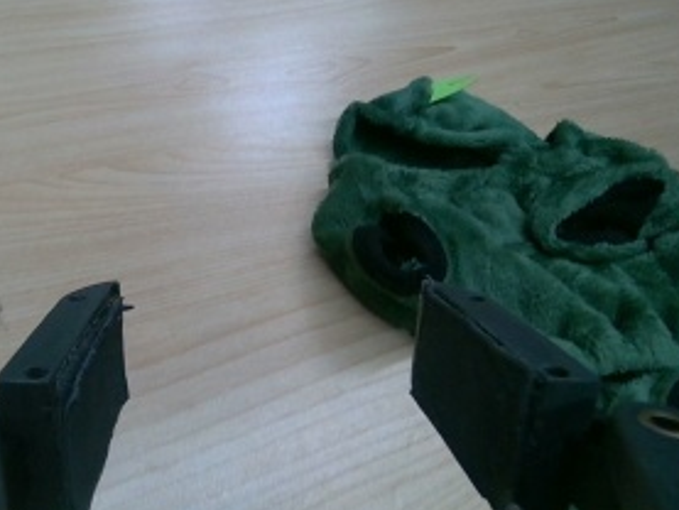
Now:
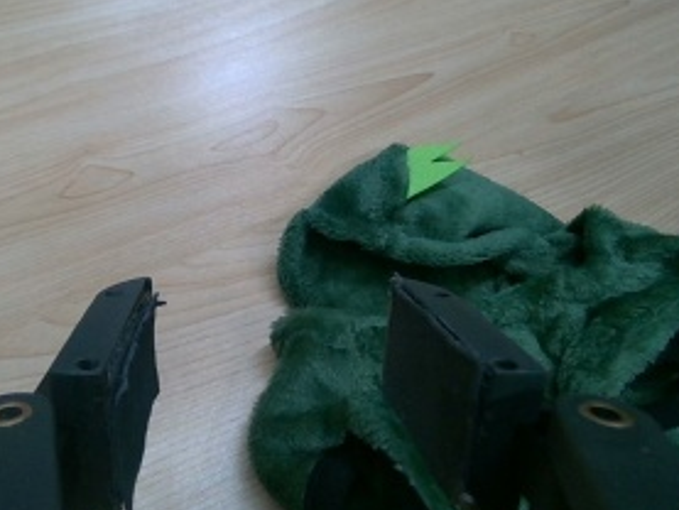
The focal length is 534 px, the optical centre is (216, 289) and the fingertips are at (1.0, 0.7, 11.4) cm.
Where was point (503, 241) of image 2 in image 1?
[496, 135]
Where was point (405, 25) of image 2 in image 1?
[436, 14]
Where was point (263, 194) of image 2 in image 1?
[322, 104]
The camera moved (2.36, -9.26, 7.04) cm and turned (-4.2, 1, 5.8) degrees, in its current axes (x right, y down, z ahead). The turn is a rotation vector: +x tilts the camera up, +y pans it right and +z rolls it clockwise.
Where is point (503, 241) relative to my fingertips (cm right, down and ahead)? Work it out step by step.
Match in image 1: (496, 135)
Lens distortion: small
With the camera's turn undone = (496, 135) rotated by (4.2, -1, -5.8) degrees = (472, 65)
Shift in y = 65 - 241 = -176 px
Pixels from centre = 65 - 289 = -224 px
Depth = (focal length · move down - pixels from centre · move ahead) / shift = (534 · (-9.26) - (-224) · 7.04) / (-176) = (-4944.84 - (-1576.96)) / (-176) = -3367.88 / (-176) = 19.1 cm
Right of the camera = (x - centre x) · depth / focal length = (503 - 216) · 19.1 / 534 = 10.3 cm
Down from the camera = (y - centre y) · depth / focal length = (241 - 289) · 19.1 / 534 = -1.7 cm
Offset = (right, down, depth) - fingertips = (10.3, -1.7, 19.1) - (1.0, 0.7, 11.4) = (9.3, -2.4, 7.7) cm
Would the fingertips close on that exact spot? no
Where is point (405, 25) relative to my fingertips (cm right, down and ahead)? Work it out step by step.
Match in image 1: (436, 14)
Lens distortion: small
With the camera's turn undone = (436, 14) rotated by (4.2, -1, -5.8) degrees = (403, -57)
Shift in y = -57 - 25 = -82 px
Pixels from centre = -57 - 289 = -346 px
Depth = (focal length · move down - pixels from centre · move ahead) / shift = (534 · (-9.26) - (-346) · 7.04) / (-82) = (-4944.84 - (-2435.84)) / (-82) = -2509 / (-82) = 30.6 cm
Right of the camera ≈ 10.9 cm
Down from the camera ≈ -15.2 cm
Offset = (right, down, depth) - fingertips = (10.9, -15.2, 30.6) - (1.0, 0.7, 11.4) = (9.9, -15.9, 19.2) cm
Would the fingertips close on that exact spot? no
